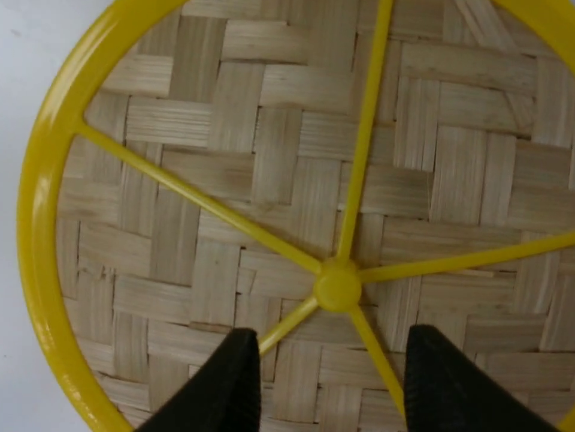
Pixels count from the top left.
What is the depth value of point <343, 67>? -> 0.171 m
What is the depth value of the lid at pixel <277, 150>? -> 0.175 m
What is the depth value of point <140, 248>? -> 0.188 m
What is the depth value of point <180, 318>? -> 0.189 m
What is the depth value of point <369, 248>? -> 0.175 m
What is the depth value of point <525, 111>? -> 0.171 m
